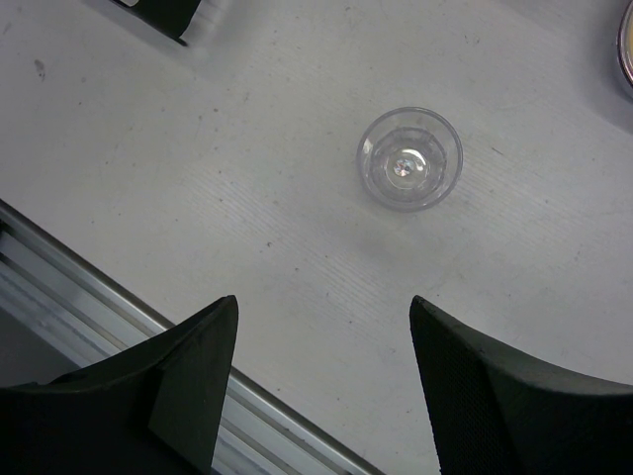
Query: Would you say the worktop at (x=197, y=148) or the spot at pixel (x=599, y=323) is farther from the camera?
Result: The worktop at (x=197, y=148).
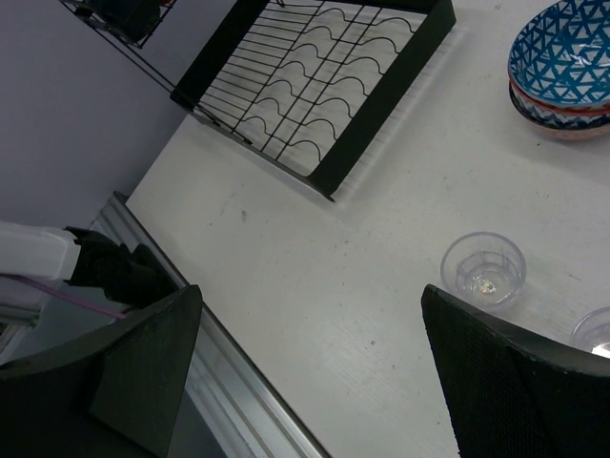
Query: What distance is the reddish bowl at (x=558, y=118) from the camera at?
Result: Approx. 31.0 centimetres.
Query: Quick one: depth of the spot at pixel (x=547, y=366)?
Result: Approx. 6.9 centimetres.
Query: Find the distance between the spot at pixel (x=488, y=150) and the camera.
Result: Approx. 40.4 centimetres.
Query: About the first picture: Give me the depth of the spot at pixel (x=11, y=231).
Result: Approx. 38.2 centimetres.
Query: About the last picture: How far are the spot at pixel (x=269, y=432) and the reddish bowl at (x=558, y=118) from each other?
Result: Approx. 41.8 centimetres.
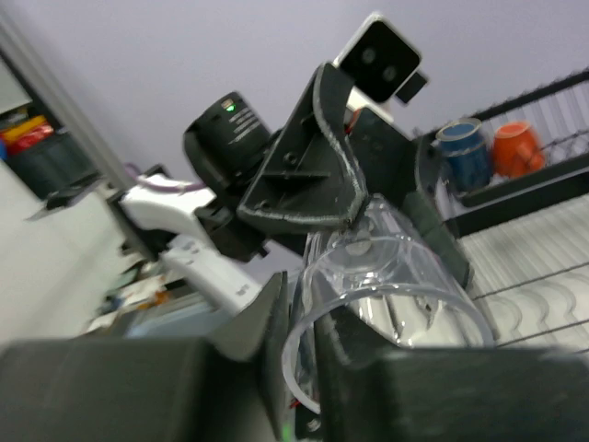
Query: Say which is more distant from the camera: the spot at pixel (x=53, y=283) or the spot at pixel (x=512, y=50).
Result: The spot at pixel (x=53, y=283).
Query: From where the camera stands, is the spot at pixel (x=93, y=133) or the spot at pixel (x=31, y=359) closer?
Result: The spot at pixel (x=31, y=359).
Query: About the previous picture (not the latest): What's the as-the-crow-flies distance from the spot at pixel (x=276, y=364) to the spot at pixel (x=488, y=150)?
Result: Approx. 34.0 centimetres.
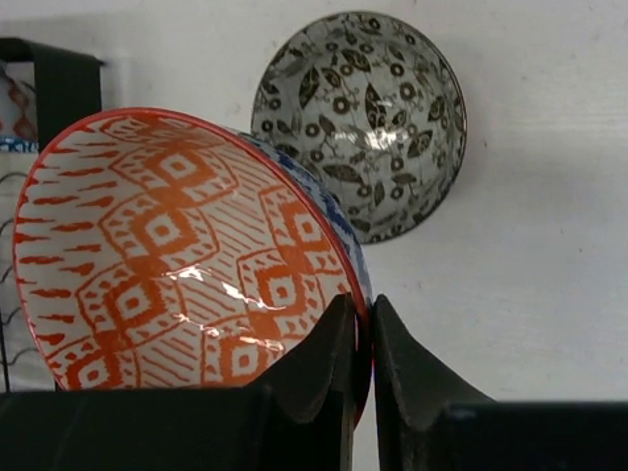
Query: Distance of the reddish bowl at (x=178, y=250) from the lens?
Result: Approx. 18.9 centimetres.
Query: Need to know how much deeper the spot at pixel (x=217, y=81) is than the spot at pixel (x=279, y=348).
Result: Approx. 17.5 centimetres.
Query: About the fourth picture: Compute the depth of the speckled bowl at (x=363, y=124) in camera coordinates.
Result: Approx. 30.7 centimetres.
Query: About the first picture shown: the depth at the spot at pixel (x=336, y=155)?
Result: Approx. 31.4 centimetres.
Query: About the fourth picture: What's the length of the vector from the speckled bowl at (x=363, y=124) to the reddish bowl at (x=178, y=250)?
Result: Approx. 15.8 centimetres.
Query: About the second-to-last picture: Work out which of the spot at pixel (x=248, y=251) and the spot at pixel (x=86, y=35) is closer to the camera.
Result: The spot at pixel (x=248, y=251).
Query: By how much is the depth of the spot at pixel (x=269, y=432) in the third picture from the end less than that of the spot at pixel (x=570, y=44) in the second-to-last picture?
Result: 17.6 centimetres.
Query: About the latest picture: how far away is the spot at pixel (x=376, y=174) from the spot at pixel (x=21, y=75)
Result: Approx. 27.7 centimetres.
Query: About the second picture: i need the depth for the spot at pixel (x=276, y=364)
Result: Approx. 44.3 centimetres.
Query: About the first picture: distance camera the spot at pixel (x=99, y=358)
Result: Approx. 37.5 centimetres.
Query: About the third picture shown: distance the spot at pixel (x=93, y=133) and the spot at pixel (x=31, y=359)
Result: Approx. 74.9 centimetres.
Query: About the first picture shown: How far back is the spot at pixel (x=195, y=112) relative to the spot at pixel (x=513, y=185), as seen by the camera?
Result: Approx. 4.4 centimetres.
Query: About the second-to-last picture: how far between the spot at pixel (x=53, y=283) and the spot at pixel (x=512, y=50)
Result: Approx. 277.4 centimetres.
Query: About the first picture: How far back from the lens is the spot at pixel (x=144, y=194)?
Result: Approx. 35.1 centimetres.
